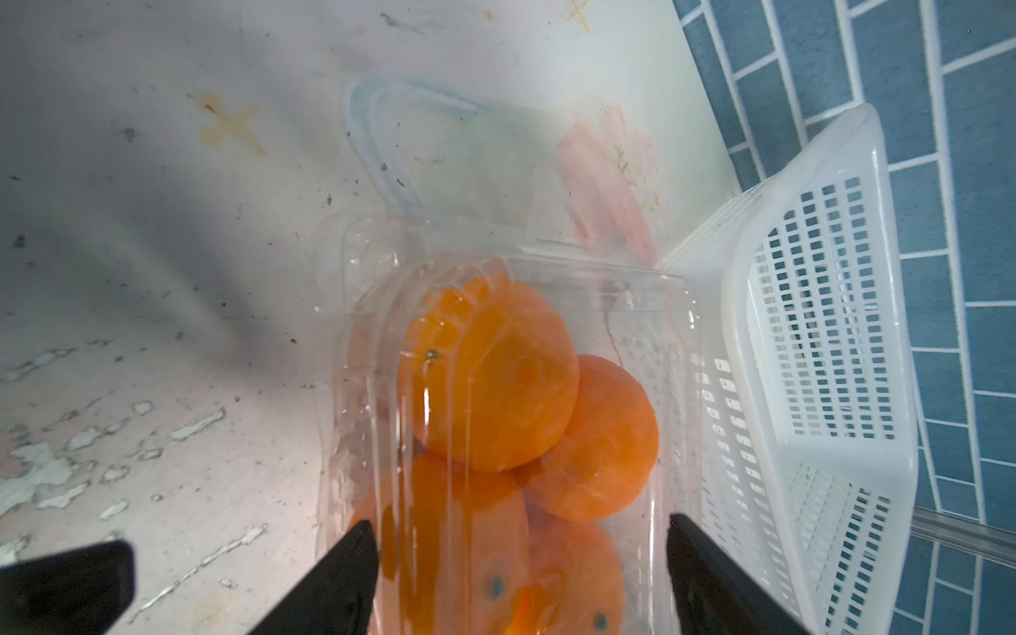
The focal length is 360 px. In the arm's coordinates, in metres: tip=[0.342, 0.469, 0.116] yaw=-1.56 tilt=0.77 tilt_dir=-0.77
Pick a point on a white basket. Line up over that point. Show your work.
White basket: at (824, 275)
Where the gripper would land: (401, 444)
Gap right in the image ≈ 0.382 m
Gap up in the image ≈ 0.110 m
Image right, in the arm's axes = (cos(yaw), sin(yaw)) = (cos(-1.56), sin(-1.56)) = (0.011, -1.000)
Image up, in the arm's axes = (-sin(yaw), cos(yaw)) = (1.000, 0.011)
Move = gap right × image right + gap up × image up = 0.382 × (0.011, -1.000) + 0.110 × (1.000, 0.011) = (0.114, -0.381) m
Target = tip + move = (0.342, 0.469) + (0.114, -0.381) = (0.456, 0.088) m
Length of the move = √(0.114² + (-0.381)²) = 0.398 m
Lined up before moving (within 0.02 m)? 0.398 ≥ 0.02, so no
